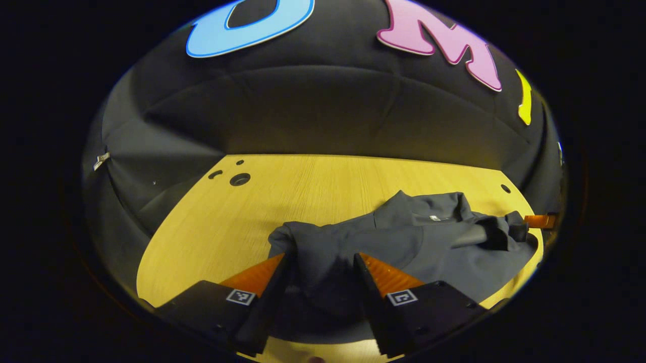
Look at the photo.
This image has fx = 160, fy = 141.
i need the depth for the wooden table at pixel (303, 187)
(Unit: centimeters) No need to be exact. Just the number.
32
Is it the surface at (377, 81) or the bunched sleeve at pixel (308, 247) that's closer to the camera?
bunched sleeve at pixel (308, 247)
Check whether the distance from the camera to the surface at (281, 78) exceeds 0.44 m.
No
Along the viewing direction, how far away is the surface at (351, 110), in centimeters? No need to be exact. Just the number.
29
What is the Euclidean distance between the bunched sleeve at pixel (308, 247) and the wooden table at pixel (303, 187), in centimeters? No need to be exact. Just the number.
17
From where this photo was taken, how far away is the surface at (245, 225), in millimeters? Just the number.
245
